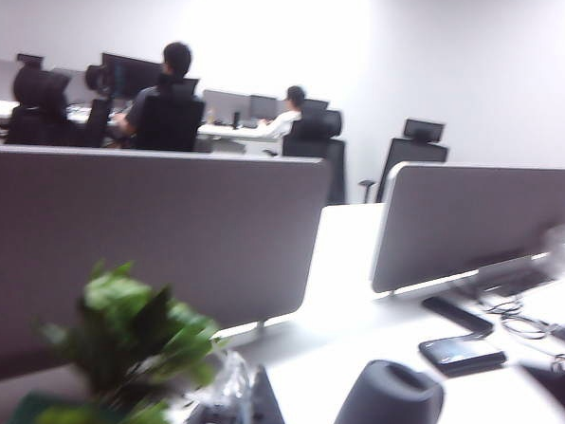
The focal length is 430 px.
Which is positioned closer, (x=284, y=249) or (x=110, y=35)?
(x=284, y=249)

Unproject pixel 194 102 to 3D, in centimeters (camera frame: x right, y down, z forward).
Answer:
(-63.5, -79.1, 312.8)

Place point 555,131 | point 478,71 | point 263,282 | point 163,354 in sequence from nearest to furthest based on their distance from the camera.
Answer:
point 163,354
point 263,282
point 555,131
point 478,71

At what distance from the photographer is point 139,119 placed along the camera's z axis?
3042 mm

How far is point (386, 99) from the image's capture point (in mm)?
4407

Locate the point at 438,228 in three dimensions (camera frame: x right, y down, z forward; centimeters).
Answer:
(39.3, 4.1, 108.0)

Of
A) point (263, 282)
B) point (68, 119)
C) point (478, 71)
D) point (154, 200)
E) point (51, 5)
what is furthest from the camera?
point (51, 5)

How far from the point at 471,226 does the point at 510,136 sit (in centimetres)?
259.2

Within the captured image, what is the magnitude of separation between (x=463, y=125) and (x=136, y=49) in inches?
134.59

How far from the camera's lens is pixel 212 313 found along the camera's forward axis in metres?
0.76

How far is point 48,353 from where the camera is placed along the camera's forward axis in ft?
2.01

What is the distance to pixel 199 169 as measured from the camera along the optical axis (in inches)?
26.16

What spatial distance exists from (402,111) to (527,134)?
4.223 feet

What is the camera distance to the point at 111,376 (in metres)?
0.42

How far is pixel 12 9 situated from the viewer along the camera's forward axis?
4125 mm

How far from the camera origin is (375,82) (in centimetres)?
451.8

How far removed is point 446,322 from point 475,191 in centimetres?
35.4

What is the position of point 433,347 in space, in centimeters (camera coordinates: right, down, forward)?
(29.2, 26.2, 83.3)

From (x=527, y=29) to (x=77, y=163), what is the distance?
365.7 cm

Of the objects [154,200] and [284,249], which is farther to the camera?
[284,249]

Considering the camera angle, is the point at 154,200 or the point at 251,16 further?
the point at 251,16

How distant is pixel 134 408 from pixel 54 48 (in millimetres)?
4835

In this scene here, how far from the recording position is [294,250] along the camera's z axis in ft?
2.69
